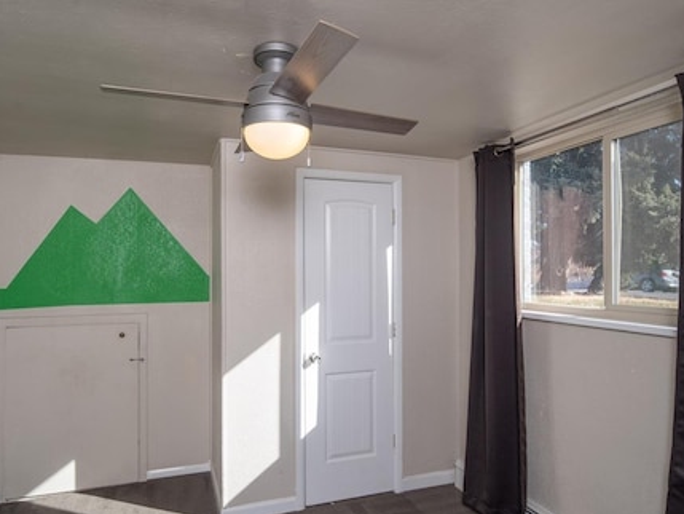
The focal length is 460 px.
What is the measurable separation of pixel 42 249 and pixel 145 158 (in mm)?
946

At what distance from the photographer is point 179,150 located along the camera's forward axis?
3017 millimetres

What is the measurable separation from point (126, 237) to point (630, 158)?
313 cm

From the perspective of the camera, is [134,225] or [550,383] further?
[134,225]

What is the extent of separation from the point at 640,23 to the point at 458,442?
107 inches

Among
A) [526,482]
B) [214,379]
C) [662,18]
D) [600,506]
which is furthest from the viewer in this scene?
[214,379]

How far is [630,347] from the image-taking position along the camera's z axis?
7.01 ft

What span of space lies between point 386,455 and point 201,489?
1.31m

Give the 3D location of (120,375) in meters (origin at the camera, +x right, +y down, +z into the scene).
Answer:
(-1.60, 0.86, 3.24)

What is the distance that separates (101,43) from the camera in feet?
5.15

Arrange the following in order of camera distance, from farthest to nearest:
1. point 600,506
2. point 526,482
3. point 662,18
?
point 526,482, point 600,506, point 662,18

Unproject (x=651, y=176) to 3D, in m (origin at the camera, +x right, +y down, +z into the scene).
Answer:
(1.39, -0.36, 2.14)

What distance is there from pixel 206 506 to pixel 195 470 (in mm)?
540

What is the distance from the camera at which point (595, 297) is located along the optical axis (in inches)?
94.3

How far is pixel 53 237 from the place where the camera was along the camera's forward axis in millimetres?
3129

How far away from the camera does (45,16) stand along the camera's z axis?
54.8 inches

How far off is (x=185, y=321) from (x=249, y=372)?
3.00 feet

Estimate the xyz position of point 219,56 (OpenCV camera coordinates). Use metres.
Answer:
(-0.45, -0.73, 1.68)

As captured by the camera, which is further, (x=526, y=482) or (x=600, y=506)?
(x=526, y=482)

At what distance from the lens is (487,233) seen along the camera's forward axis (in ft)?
9.14

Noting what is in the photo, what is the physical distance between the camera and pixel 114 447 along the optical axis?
10.5 feet

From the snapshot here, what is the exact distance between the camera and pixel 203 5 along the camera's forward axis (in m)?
1.35

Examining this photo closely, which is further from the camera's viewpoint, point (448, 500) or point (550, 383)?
point (448, 500)
